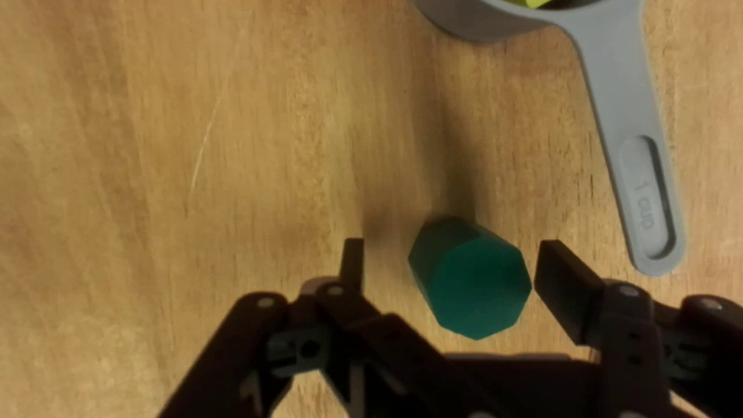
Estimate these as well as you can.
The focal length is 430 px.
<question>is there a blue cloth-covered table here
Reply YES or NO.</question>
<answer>NO</answer>
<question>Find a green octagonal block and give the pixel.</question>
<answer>[477, 287]</answer>
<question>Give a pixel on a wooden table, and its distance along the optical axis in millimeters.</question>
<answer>[262, 144], 177mm</answer>
